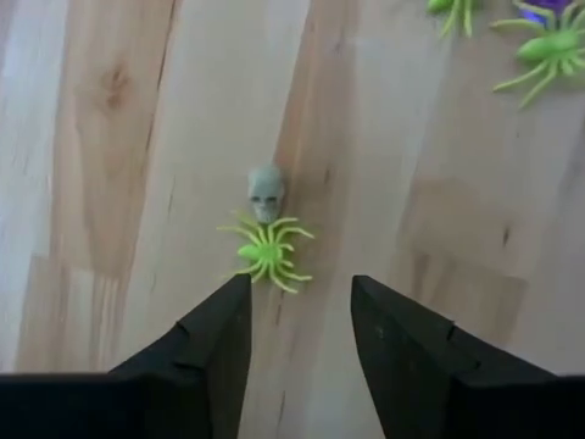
Query: How far does the camera sit from the spot at pixel column 55, row 101? (in cm)
Result: ~14.1 cm.
Query: depth of the spot at pixel column 190, row 257
(in cm)
Result: ~14.1 cm.
Query: Please tell me the depth of the spot at pixel column 4, row 198 as seen from the camera. (in cm)
Result: ~14.7 cm.
Query: Tell which is farther away: the spot at pixel column 101, row 338 or the spot at pixel column 539, row 106.
Result: The spot at pixel column 101, row 338.
Query: Tell me if the spot at pixel column 187, row 164 is nearer to the camera than 20 cm. (Y/N)
Result: Y.
